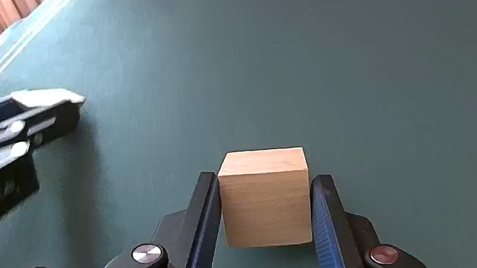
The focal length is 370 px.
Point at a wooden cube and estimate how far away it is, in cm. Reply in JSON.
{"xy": [266, 210], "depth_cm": 11.4}
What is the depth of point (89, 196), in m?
0.160
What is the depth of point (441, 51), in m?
0.180
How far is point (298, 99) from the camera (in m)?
0.178
